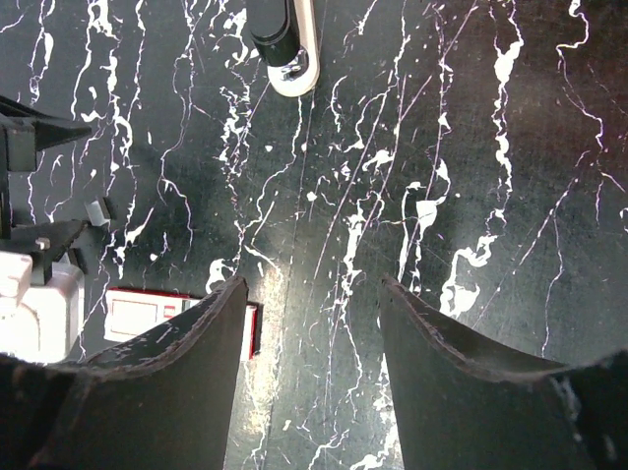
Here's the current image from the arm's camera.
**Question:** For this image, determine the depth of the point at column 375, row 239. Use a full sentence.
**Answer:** From the viewpoint of this photo, the point at column 375, row 239 is 26.5 cm away.

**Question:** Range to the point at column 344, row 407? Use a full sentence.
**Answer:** The scene depth at the point at column 344, row 407 is 26.8 cm.

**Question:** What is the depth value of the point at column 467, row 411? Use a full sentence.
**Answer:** From the lens, the point at column 467, row 411 is about 6.3 cm away.

